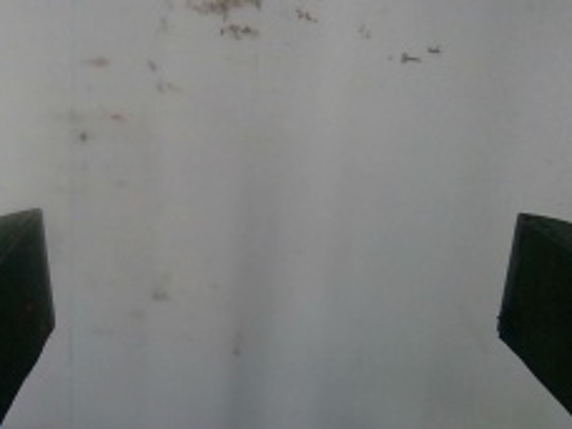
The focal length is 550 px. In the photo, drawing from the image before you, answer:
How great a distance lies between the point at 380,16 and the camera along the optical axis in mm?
217

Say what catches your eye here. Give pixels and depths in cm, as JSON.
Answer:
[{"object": "table", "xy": [289, 151], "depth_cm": 22.6}]

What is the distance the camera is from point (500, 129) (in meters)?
0.228

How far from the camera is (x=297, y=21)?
21.6cm

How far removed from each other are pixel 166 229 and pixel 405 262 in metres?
0.102

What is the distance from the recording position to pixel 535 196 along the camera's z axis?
0.235m

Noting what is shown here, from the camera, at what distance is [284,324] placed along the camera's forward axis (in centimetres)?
24.1

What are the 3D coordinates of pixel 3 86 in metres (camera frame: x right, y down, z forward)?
(-0.119, -0.054, 0.216)

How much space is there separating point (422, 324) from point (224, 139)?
0.382 feet

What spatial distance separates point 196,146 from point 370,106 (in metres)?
0.072

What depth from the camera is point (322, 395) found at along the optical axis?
0.248 meters

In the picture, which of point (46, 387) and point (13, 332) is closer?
point (13, 332)

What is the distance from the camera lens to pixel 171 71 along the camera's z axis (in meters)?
0.218

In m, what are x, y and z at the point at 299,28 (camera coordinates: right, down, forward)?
(0.005, -0.074, 0.217)

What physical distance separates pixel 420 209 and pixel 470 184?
2.2 cm

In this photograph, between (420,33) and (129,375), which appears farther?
(129,375)

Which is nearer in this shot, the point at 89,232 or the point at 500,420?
the point at 89,232

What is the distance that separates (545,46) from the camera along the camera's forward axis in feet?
0.731
